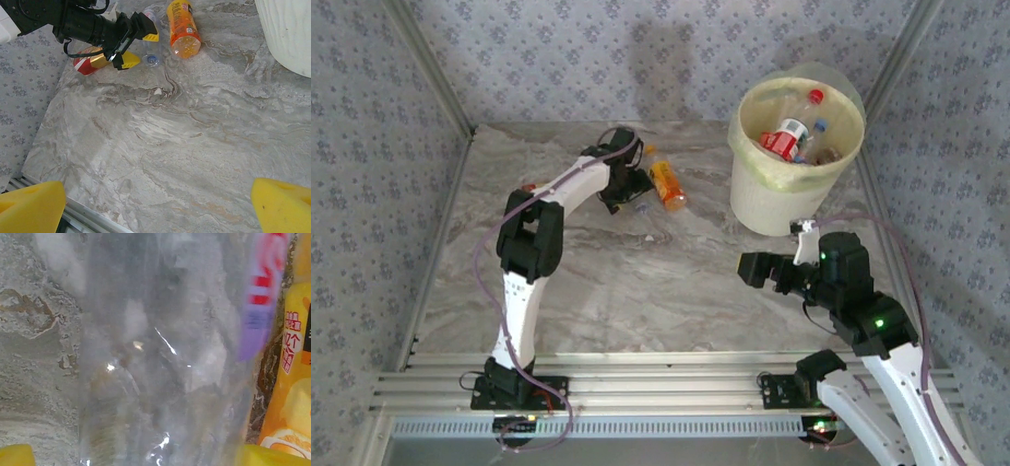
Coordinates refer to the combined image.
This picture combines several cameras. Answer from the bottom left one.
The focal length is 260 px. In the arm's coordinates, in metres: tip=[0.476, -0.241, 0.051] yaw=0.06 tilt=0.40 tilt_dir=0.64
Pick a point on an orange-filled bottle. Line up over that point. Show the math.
Orange-filled bottle: at (307, 367)
Going straight down, the gripper lands at: (113, 424)
Error right in the image ~ 0.070 m
Error up in the image ~ 0.030 m
Image right, in the arm's axes = (cos(yaw), sin(yaw)) = (cos(0.06), sin(0.06)) = (0.998, 0.060)
Image up, in the arm's axes = (-sin(yaw), cos(yaw)) = (-0.060, 0.998)
Move = error right * image right + error up * image up = 0.070 * (0.998, 0.060) + 0.030 * (-0.060, 0.998) = (0.068, 0.034) m
New position = tip + move = (0.476, -0.241) + (0.068, 0.034) = (0.544, -0.207) m
Length of the move = sqrt(0.068**2 + 0.034**2) = 0.076 m
Lined up before the move (within 0.02 m)? 0.076 >= 0.02, so no
